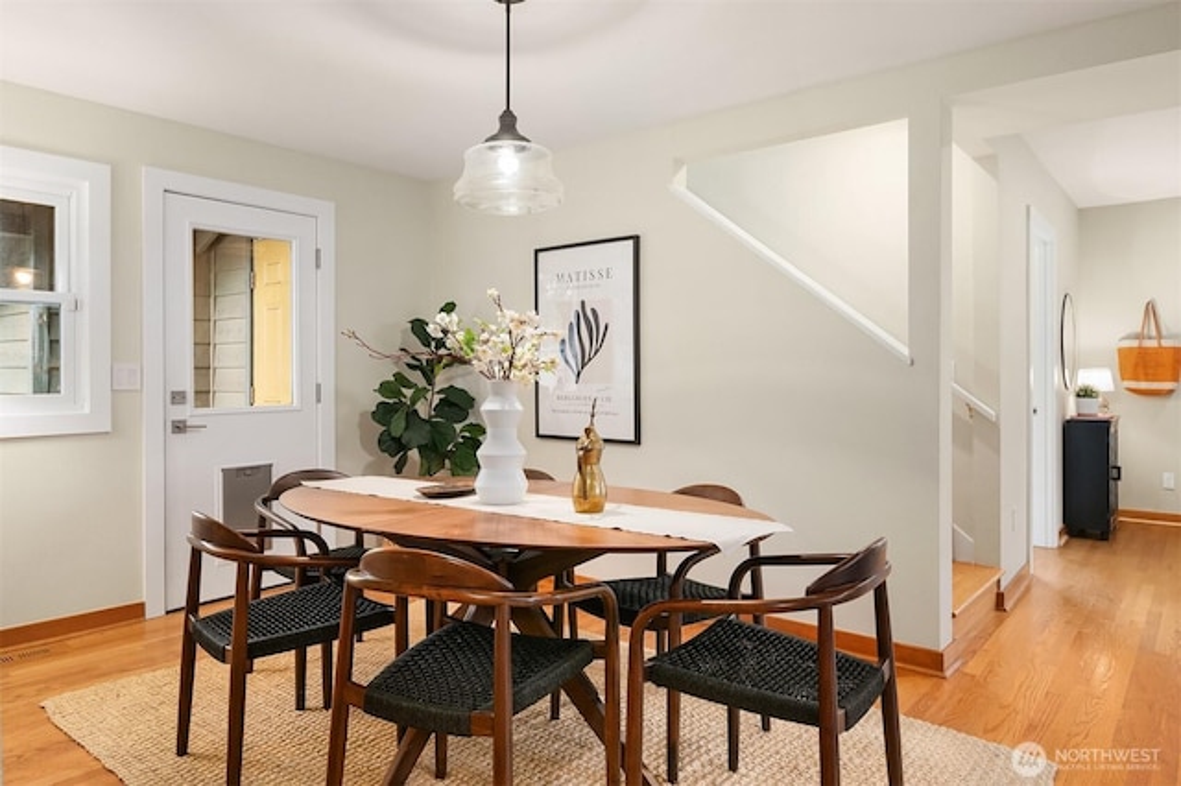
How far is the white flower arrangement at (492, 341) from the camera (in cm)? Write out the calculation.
Endpoints: (440, 310), (538, 377)
Actual size ≈ 36.2 cm
Size in pixels = √((538 − 440)² + (377 − 310)²) = 119 px
Focal length ≈ 770 px
Depth = focal length × actual size ÷ size in pixels = 770 × 36.2 ÷ 119 = 234.2 cm
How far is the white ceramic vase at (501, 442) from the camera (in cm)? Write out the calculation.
Endpoints: (501, 379), (501, 505)
Actual size ≈ 39.9 cm
Size in pixels = 505 − 379 = 126 px
Depth = focal length × actual size ÷ size in pixels = 770 × 39.9 ÷ 126 = 243.8 cm
